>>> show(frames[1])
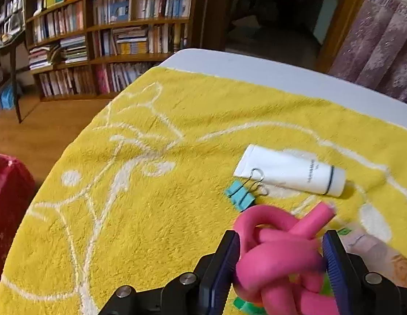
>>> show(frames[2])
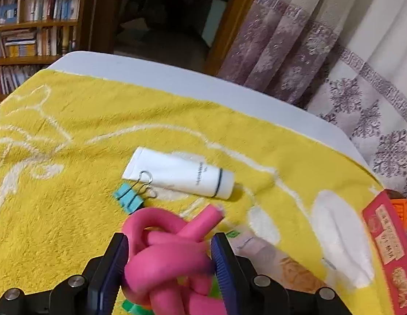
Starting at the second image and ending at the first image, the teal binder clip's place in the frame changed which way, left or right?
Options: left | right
right

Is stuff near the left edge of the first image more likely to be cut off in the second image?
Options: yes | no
yes

